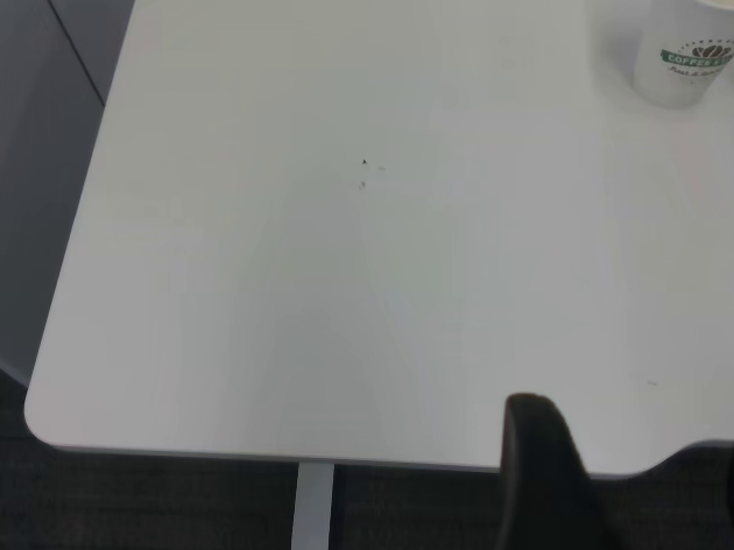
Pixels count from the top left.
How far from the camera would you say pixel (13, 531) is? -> Roughly 124.6 cm.
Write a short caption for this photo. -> A nearly bare table seen from above
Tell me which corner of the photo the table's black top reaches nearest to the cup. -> The tabletop is white, not black, and the cup on it is near the top right corner.
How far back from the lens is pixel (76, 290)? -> Roughly 51.9 cm.
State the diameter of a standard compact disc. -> A standard compact disc is 12 centimetres across.
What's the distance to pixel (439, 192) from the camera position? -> Roughly 54.7 cm.
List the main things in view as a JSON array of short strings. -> ["white tabletop", "paper cup", "dark gripper part", "table leg", "dark floor", "grey panel"]
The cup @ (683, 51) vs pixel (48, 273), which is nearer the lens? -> The cup @ (683, 51).
